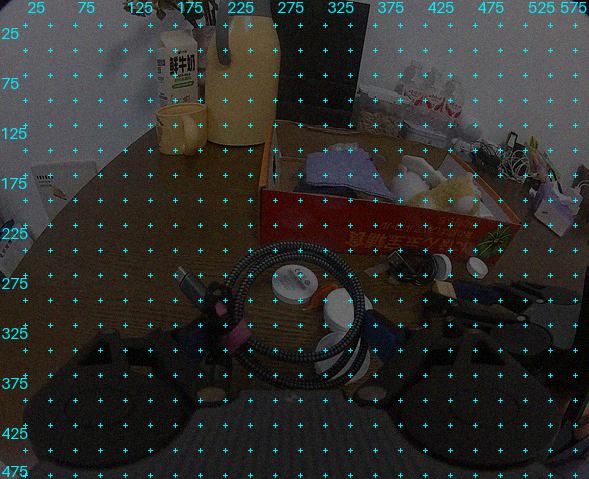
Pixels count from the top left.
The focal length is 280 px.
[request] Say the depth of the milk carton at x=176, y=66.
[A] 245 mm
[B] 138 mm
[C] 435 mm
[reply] [C]
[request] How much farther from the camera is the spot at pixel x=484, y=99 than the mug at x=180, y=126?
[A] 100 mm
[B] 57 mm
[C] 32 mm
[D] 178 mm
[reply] [D]
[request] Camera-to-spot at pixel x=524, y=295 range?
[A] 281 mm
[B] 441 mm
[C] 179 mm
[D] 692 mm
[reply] [C]
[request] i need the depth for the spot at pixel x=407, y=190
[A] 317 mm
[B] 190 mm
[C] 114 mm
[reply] [A]
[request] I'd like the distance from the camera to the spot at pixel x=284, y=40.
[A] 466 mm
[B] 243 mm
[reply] [A]
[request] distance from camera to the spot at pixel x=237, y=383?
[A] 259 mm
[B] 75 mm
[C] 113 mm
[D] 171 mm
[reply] [D]
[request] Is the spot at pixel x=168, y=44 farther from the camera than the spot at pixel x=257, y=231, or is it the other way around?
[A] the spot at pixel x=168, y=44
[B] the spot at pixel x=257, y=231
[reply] [A]
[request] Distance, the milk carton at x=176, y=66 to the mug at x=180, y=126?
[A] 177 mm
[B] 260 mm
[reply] [A]
